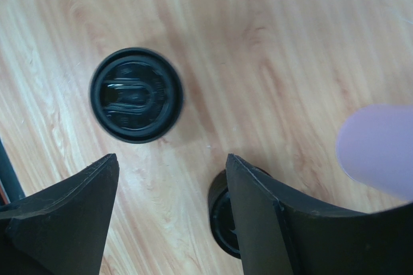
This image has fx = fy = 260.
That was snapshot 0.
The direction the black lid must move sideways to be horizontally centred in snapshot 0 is right.
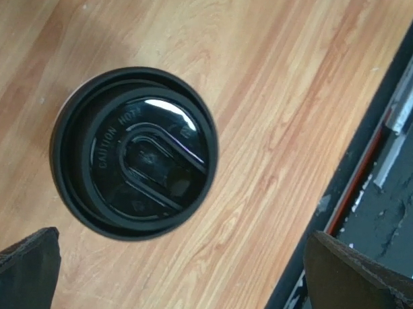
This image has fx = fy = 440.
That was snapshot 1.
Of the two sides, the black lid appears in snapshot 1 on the left.
